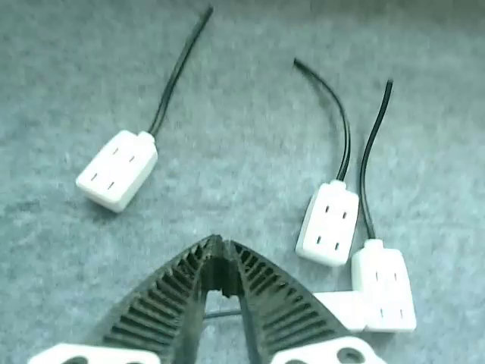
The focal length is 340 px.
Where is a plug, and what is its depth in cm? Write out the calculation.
Pixel: (110, 181)
Endpoints: (94, 201), (148, 133)
Span in the image = sqrt((148 - 94)^2 + (201 - 133)^2) = 87 px
True span: about 5.7 cm
Depth = focal length * true span / span in the image = 340 * 5.7 / 87 = 22.3 cm
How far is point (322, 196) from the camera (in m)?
0.224
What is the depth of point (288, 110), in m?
0.269
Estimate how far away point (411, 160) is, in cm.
26.4
